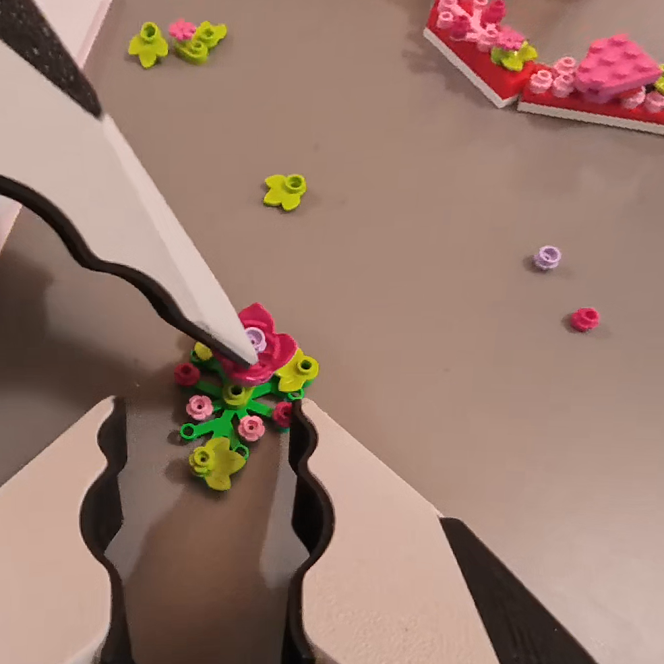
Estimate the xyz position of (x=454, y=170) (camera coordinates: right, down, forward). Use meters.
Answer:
(0.039, -0.054, 0.228)

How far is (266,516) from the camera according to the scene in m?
0.15

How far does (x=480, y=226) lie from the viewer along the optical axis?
0.22 m

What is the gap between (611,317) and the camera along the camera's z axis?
204mm

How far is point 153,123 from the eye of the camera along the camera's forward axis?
217 millimetres

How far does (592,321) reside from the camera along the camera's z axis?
0.20 m

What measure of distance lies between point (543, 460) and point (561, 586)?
0.04m

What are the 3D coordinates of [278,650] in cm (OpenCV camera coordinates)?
(-1.3, 8.2, 12.7)

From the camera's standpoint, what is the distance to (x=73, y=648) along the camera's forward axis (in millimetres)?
58

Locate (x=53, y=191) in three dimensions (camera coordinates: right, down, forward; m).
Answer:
(-0.055, -0.027, 0.105)

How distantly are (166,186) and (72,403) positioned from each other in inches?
3.52

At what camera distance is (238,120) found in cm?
22.5

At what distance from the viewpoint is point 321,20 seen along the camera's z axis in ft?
0.86

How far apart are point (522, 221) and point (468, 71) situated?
0.234 ft

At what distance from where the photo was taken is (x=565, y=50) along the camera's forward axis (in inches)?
10.69
